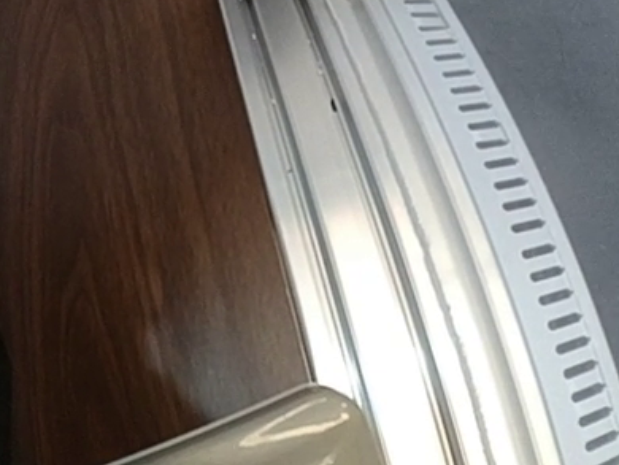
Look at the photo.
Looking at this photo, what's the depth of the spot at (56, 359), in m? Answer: 0.197 m.
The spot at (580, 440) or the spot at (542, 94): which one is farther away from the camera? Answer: The spot at (542, 94).
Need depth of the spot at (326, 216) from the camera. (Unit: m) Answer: 0.227 m.
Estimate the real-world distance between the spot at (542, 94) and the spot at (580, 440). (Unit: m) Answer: 0.172 m.
